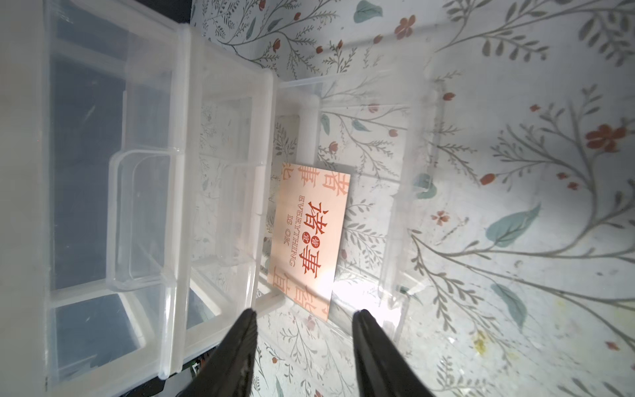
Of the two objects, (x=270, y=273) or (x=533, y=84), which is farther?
(x=270, y=273)

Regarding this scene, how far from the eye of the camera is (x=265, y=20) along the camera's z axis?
0.308 meters

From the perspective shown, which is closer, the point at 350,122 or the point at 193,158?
the point at 193,158

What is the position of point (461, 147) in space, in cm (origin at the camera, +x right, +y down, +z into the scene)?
(11.0, -3.1, 15.8)

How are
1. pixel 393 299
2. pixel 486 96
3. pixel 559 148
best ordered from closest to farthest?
pixel 559 148 < pixel 486 96 < pixel 393 299

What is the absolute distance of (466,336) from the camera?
156 mm

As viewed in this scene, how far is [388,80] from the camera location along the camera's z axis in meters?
0.193

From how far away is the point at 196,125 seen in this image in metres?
0.147

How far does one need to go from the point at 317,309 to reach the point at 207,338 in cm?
10.8

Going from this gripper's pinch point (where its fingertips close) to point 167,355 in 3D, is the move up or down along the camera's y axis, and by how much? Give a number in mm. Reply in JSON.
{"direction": "down", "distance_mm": 57}

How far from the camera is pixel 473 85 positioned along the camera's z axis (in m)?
0.153

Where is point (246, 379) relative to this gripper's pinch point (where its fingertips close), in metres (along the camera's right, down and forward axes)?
(-0.023, 0.014, -0.012)

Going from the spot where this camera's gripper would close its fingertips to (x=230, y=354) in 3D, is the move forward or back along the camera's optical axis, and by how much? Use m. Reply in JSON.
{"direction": "back", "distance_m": 0.026}

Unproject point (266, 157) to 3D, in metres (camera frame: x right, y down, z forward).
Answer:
(-0.035, -0.030, 0.191)

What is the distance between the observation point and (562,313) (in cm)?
12.6

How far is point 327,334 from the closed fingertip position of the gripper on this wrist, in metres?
0.168

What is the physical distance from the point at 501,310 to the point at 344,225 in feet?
0.415

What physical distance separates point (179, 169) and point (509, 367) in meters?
0.243

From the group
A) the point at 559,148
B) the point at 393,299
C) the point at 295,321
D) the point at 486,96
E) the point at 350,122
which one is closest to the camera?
the point at 559,148

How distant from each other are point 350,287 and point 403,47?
20.6 centimetres

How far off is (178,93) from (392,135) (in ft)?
0.536

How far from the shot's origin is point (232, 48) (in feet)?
1.197

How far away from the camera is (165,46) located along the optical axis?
0.139 m

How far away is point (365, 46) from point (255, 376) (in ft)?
1.351

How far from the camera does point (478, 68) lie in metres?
0.152

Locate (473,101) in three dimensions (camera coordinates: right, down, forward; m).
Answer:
(0.115, -0.060, 0.153)
